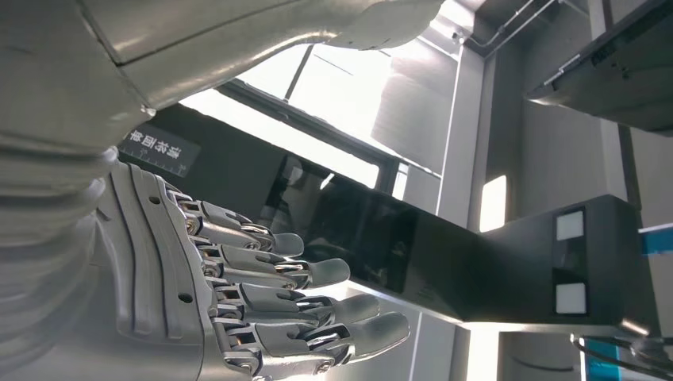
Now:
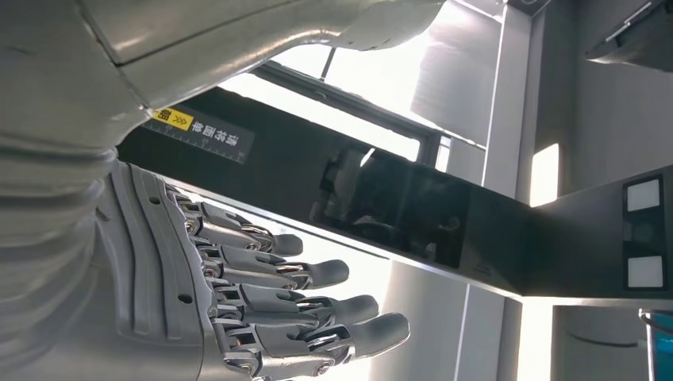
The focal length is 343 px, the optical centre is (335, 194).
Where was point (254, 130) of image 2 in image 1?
[201, 144]
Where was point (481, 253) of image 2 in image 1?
[425, 278]
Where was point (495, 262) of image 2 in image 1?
[438, 287]
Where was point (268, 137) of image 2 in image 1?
[213, 152]
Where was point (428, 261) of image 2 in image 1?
[378, 286]
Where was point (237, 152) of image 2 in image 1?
[178, 164]
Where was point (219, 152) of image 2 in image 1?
[158, 163]
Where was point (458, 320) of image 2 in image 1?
[410, 345]
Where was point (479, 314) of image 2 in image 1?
[431, 340]
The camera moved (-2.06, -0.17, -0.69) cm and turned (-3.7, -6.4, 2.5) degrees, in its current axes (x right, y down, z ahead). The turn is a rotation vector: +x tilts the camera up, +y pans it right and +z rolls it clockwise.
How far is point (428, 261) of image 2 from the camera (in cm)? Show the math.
Same point in image 1: (378, 286)
Lens distortion: small
With the camera's turn undone = (378, 286) rotated by (3.7, 6.4, -2.5) degrees = (420, 261)
Disparity in x = 420 − 428 = -8 px, too small to triangulate
Depth by eye ≈ 46.2 cm
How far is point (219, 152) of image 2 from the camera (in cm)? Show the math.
Same point in image 1: (158, 163)
Lens distortion: small
With the camera's turn undone = (158, 163) rotated by (3.7, 6.4, -2.5) degrees = (201, 149)
Disparity in x = 201 − 219 = -18 px
Pixels from centre = 201 − 335 = -134 px
Depth = (focal length × move right − pixels from centre × move ahead) ÷ disparity = (343 × (-2.06) − (-134) × (-0.69)) ÷ (-18) = (-706.58 − 92.46) ÷ (-18) = -799.04 ÷ (-18) = 44.4 cm
